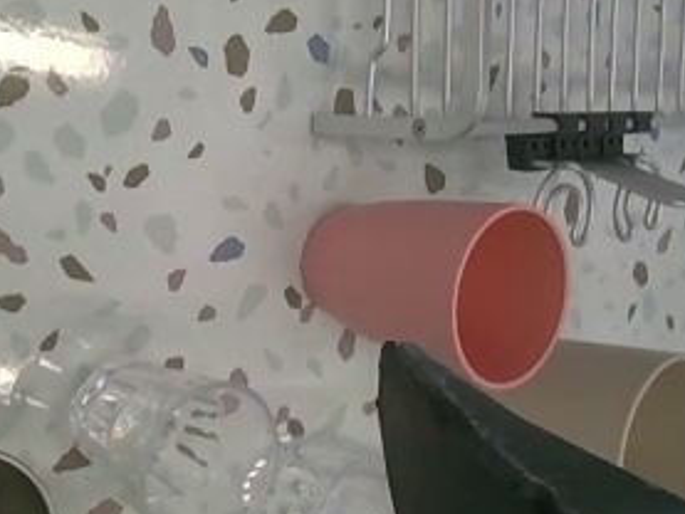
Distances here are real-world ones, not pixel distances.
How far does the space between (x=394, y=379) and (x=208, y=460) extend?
30.2cm

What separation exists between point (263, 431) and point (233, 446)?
0.066ft

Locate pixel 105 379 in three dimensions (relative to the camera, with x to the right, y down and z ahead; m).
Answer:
(-0.097, 0.050, 0.389)

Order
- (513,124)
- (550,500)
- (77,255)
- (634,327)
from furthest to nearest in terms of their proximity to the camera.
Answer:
(634,327) > (513,124) > (77,255) > (550,500)

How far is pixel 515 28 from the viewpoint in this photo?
0.562 m

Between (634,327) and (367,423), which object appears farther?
(634,327)

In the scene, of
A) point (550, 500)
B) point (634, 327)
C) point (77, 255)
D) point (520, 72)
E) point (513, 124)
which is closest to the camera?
point (550, 500)

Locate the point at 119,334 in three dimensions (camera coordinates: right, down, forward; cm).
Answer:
(-9.6, 3.3, 40.9)

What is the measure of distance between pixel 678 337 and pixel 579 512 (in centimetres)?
68.3

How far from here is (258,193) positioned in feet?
1.475

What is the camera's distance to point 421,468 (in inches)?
4.97

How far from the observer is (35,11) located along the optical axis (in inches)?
14.16

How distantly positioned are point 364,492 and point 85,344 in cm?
16.5

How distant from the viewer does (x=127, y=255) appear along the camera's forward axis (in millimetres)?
405

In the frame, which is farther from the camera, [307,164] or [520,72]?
[520,72]

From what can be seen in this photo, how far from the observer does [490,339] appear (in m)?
0.450

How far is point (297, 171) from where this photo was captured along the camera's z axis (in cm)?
46.5

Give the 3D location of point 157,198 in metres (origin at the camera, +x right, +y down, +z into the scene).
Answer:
(-0.081, -0.025, 0.412)

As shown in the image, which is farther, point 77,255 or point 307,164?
point 307,164

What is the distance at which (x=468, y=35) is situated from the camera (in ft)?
1.755

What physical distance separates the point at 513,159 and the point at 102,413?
237 mm

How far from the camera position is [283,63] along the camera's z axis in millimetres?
449
